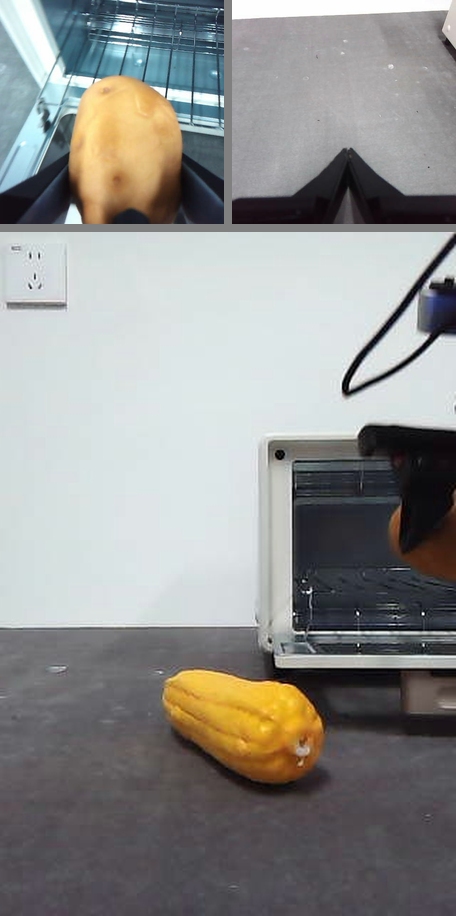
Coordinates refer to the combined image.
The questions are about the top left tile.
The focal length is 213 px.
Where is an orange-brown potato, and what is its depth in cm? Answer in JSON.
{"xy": [127, 149], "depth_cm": 8.3}
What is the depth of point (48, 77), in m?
0.232
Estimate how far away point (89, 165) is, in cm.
8.4
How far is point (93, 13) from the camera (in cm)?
30.2
